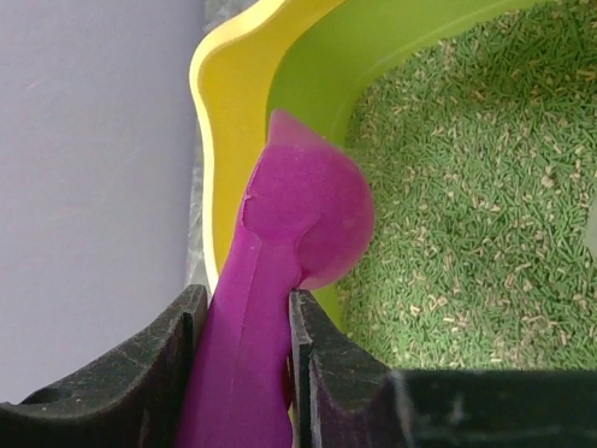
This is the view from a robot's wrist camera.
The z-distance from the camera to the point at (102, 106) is 55 centimetres.
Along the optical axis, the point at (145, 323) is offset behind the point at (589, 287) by 34 centimetres.
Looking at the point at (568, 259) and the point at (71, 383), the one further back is the point at (568, 259).
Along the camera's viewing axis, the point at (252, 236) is 16 centimetres out.
